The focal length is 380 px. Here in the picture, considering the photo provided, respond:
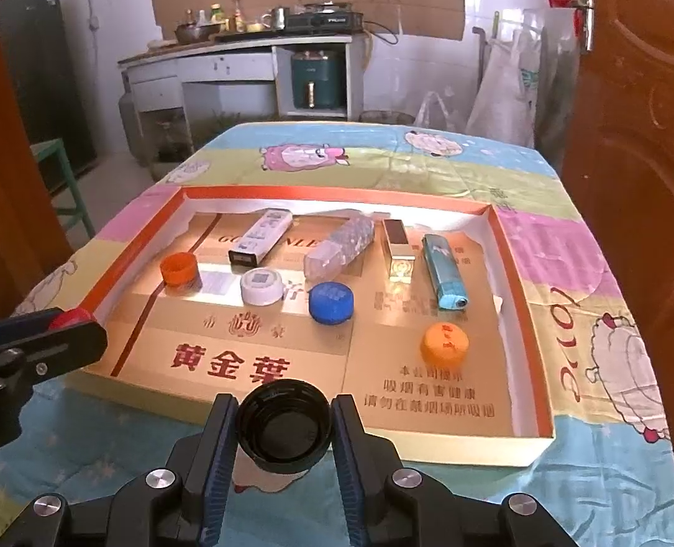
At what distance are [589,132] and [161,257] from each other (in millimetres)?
960

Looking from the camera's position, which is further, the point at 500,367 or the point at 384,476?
the point at 500,367

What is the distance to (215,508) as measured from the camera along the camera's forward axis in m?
0.07

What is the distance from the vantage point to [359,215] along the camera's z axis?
1.140ft

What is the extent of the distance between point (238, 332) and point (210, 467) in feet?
0.56

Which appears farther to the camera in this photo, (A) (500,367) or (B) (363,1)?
(B) (363,1)

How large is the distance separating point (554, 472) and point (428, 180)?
1.122ft

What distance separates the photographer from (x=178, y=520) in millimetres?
59

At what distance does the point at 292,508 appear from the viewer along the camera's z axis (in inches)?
6.19

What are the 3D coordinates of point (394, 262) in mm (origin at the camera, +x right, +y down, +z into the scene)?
(42, -8, 280)

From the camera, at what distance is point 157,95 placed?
166.6 centimetres

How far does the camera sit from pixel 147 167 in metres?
2.08

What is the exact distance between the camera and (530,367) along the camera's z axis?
19.8 cm

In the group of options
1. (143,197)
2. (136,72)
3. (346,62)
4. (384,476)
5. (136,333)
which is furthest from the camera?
(136,72)

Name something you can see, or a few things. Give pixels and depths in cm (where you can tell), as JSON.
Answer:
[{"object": "gold box", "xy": [397, 251], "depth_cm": 28.5}, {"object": "teal lighter", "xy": [444, 271], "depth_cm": 27.5}, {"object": "clear bottle", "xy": [338, 249]}, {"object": "orange cap", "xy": [178, 271], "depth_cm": 27.4}, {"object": "white cap", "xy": [261, 286], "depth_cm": 25.4}, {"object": "blue cap", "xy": [330, 302], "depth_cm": 24.3}]

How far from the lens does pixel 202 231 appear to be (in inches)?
13.63

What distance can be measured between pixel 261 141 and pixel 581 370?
51.6 cm

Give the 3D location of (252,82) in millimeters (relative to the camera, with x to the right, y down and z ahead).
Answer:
(-414, -1022, 1818)
